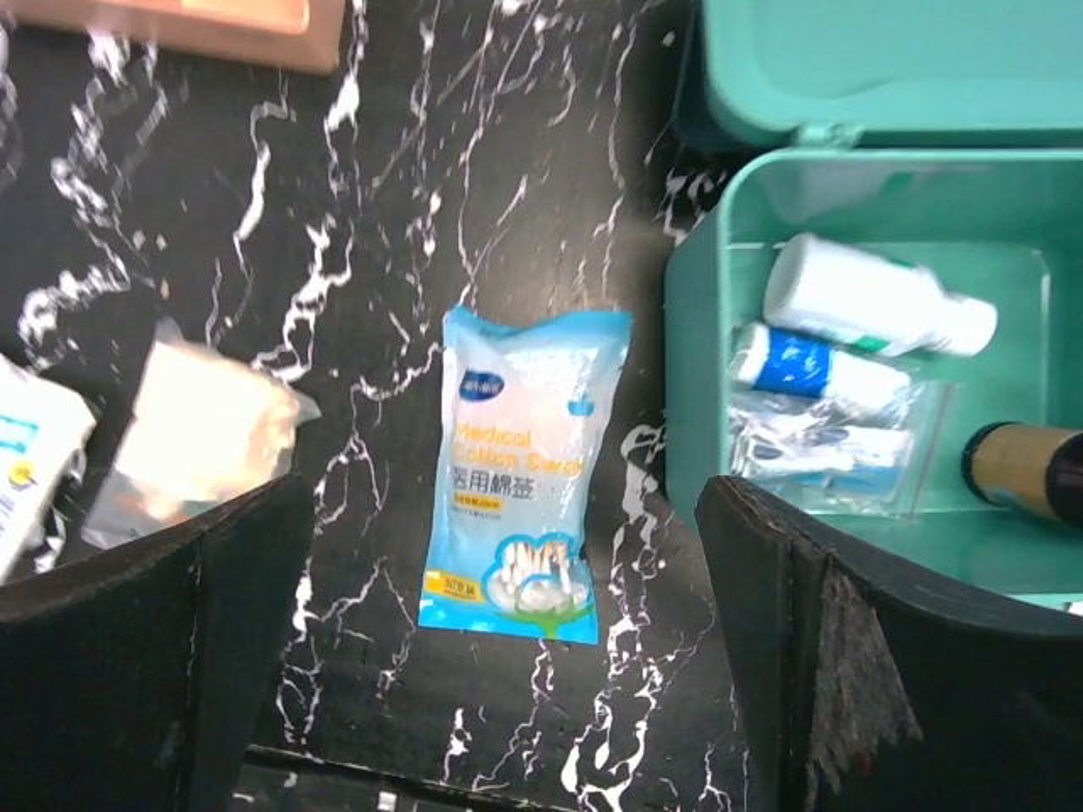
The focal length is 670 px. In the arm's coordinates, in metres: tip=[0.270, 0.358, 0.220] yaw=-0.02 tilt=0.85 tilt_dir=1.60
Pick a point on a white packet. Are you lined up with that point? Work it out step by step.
White packet: pixel (46, 423)
Going straight down, the gripper lands at: (536, 435)
Gap right in the image ≈ -0.242 m
Gap up in the image ≈ 0.005 m
Image right, in the arm's axes = (cos(yaw), sin(yaw)) = (cos(-0.02), sin(-0.02)) = (1.000, -0.020)
Image up, in the arm's axes = (-sin(yaw), cos(yaw)) = (0.020, 1.000)
Move = gap right · image right + gap up · image up = -0.242 · (1.000, -0.020) + 0.005 · (0.020, 1.000) = (-0.242, 0.010) m
Target = tip + move = (0.270, 0.358) + (-0.242, 0.010) = (0.028, 0.368) m
Distance to move = √((-0.242)² + 0.010²) = 0.242 m
Lined up (within 0.02 m)? 0.242 ≥ 0.02, so no
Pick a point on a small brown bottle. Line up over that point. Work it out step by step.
Small brown bottle: pixel (1021, 466)
Going straight down, the gripper lands at: (536, 435)
Gap right in the image ≈ 0.233 m
Gap up in the image ≈ -0.013 m
Image right, in the arm's axes = (cos(yaw), sin(yaw)) = (cos(-0.02), sin(-0.02)) = (1.000, -0.020)
Image up, in the arm's axes = (-sin(yaw), cos(yaw)) = (0.020, 1.000)
Move = gap right · image right + gap up · image up = 0.233 · (1.000, -0.020) + (-0.013) · (0.020, 1.000) = (0.233, -0.018) m
Target = tip + move = (0.270, 0.358) + (0.233, -0.018) = (0.503, 0.340) m
Distance to move = √(0.233² + (-0.018)²) = 0.234 m
Lined up before the move (within 0.02 m)? 0.234 ≥ 0.02, so no
